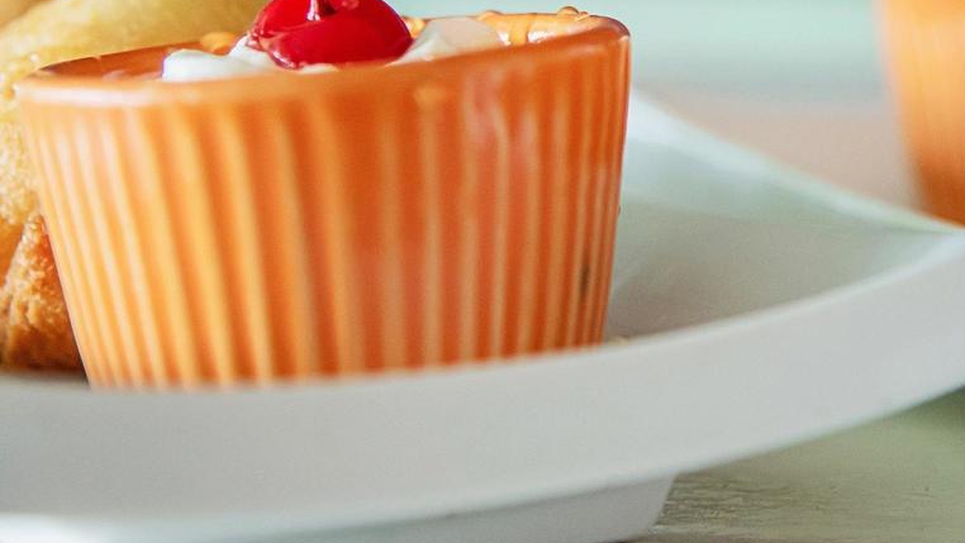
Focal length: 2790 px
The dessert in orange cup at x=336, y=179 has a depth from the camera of 303 millimeters.
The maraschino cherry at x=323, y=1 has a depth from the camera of 331 millimeters.
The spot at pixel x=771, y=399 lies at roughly 286 millimeters from the camera.
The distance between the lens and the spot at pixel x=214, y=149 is 303 millimeters.
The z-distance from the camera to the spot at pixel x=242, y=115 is 301 millimeters.
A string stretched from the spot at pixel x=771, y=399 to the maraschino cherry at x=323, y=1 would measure 80 millimeters.
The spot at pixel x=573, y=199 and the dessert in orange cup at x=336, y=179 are 31 millimeters apart.
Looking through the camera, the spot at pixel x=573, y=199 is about 321 millimeters away.
